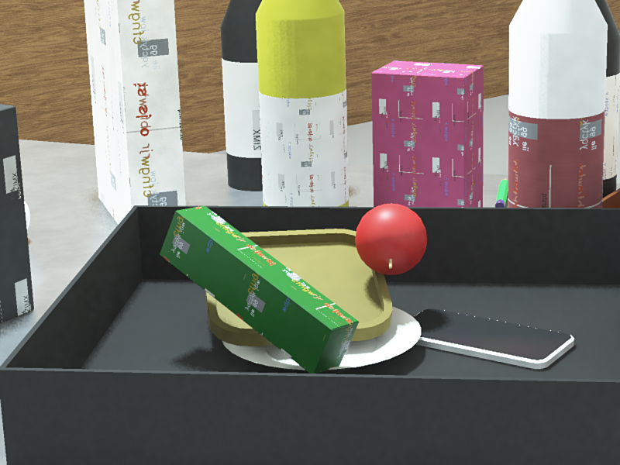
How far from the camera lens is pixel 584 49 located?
1.309 metres

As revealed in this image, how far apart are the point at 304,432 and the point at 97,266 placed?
324mm

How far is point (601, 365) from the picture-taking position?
1169 millimetres

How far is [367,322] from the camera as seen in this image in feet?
3.947

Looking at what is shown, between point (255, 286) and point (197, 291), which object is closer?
point (255, 286)

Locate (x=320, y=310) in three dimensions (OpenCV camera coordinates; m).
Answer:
(0.008, 0.059, 1.123)

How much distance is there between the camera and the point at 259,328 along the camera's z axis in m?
1.147

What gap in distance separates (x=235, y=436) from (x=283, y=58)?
53.1 cm

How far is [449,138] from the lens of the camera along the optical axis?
1496 millimetres

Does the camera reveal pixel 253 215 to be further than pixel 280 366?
Yes

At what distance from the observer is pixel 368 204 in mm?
1633

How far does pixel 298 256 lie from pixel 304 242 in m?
0.021

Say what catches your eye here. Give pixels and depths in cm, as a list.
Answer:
- box (428,134): 150.4 cm
- phone (490,339): 120.8 cm

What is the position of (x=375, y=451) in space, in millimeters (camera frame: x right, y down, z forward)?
(44, 148, 993)

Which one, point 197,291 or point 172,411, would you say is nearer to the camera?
point 172,411

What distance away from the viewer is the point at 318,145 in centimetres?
145.8

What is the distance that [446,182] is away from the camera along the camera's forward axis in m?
1.511

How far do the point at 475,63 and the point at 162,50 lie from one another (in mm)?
3589
